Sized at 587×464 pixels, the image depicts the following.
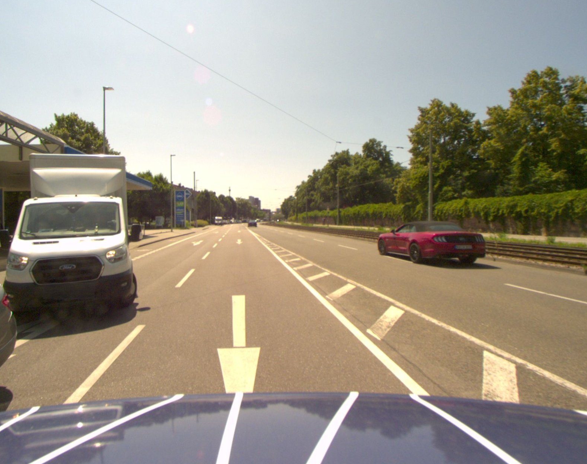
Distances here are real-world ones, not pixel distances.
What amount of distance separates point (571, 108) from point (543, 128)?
2.76 metres

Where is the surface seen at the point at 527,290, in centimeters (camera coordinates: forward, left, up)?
(841, -499, -128)

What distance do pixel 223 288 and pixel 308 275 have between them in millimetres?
2743

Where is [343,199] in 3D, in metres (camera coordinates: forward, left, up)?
(77.54, -10.23, 7.26)

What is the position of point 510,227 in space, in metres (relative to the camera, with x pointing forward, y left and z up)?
(29.42, -16.33, 0.43)

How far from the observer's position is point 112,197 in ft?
24.1

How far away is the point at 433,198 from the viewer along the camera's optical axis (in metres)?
39.4

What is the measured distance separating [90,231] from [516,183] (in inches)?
1303

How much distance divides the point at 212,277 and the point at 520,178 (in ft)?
97.7

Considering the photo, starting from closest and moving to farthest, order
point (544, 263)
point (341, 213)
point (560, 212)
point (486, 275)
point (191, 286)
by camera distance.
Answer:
1. point (191, 286)
2. point (486, 275)
3. point (544, 263)
4. point (560, 212)
5. point (341, 213)

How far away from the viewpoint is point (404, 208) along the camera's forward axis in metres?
44.8

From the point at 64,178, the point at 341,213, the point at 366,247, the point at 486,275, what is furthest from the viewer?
the point at 341,213

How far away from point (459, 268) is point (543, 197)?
2097 cm

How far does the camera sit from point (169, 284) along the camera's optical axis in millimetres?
8808

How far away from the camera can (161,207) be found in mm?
62105

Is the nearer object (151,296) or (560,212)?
(151,296)

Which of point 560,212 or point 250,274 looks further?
point 560,212

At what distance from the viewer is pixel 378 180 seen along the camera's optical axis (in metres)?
68.2

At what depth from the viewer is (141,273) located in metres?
10.8

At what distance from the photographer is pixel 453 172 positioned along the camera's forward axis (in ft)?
129

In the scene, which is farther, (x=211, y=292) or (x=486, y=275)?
(x=486, y=275)

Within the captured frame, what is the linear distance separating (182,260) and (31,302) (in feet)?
31.8

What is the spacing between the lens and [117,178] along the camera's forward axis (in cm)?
741
